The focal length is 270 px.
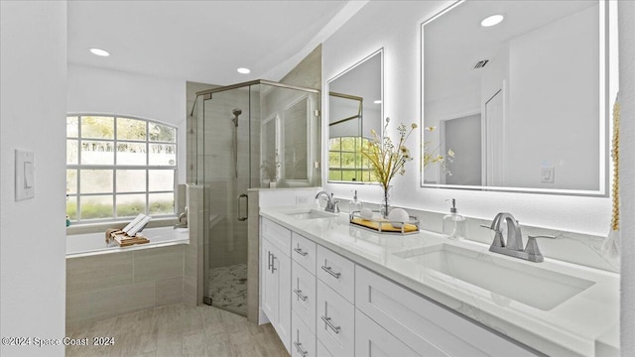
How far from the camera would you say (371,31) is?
77.1 inches

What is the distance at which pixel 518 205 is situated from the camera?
1.10 m

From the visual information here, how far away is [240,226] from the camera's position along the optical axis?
248 cm

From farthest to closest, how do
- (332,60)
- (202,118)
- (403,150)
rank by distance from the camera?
(202,118)
(332,60)
(403,150)

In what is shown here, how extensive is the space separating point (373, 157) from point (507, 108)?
79 centimetres

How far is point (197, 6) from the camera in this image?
2.03 metres

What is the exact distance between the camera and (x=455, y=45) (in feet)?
4.46

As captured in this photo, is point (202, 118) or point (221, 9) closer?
point (221, 9)

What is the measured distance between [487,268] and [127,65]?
395 cm

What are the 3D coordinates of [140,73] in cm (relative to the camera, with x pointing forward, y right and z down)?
(342, -226, -133)

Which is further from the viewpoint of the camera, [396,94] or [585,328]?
[396,94]

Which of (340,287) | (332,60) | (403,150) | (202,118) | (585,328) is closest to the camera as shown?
(585,328)

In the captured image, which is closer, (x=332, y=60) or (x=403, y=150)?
(x=403, y=150)

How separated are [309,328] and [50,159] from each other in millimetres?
1267

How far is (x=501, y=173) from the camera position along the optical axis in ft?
3.79

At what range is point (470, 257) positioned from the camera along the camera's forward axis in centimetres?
104

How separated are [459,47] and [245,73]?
8.92 ft

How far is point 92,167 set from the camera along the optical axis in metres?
3.32

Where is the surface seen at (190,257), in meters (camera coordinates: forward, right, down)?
(2.58, -1.21, 0.76)

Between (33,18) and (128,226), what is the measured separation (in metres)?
2.85

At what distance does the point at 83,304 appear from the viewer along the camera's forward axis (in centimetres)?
221

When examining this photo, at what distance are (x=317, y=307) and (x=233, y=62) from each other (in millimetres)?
2808

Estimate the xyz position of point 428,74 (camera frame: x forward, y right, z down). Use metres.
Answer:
(1.51, 0.62, -0.58)
